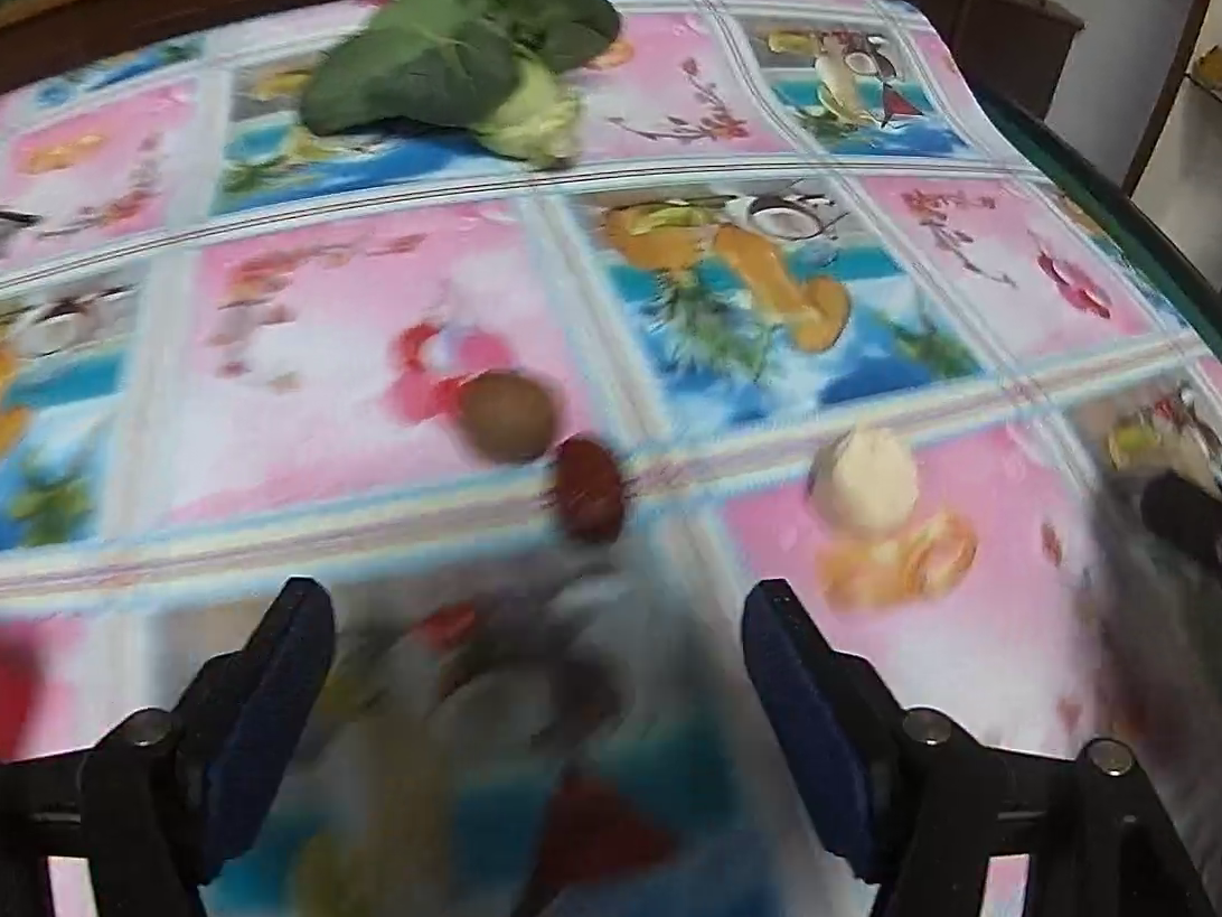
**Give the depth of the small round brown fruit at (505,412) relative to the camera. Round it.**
16 centimeters

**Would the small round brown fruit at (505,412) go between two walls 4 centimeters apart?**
yes

